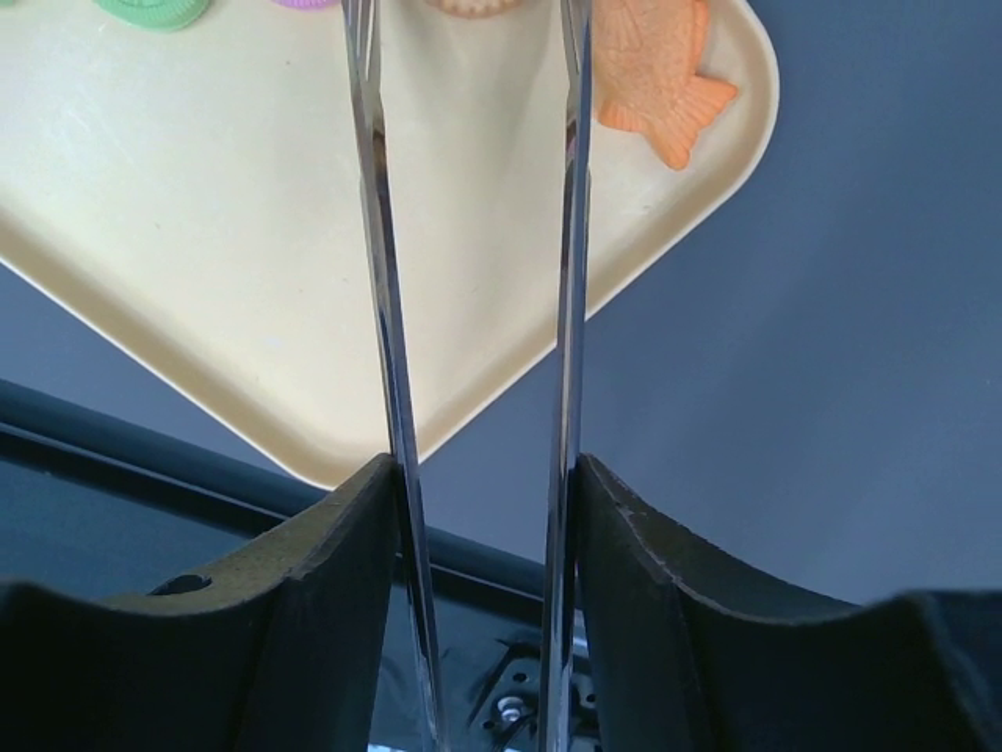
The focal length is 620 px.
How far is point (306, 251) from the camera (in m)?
0.21
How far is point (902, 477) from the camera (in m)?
0.26
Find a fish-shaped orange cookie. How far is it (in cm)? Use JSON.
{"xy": [658, 80], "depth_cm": 17.4}
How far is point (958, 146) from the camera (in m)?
0.20
